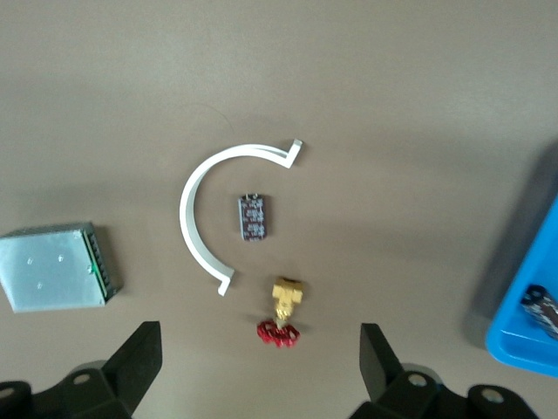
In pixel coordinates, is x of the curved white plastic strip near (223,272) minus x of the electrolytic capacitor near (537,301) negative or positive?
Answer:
negative
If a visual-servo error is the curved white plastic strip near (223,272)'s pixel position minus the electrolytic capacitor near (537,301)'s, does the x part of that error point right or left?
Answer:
left
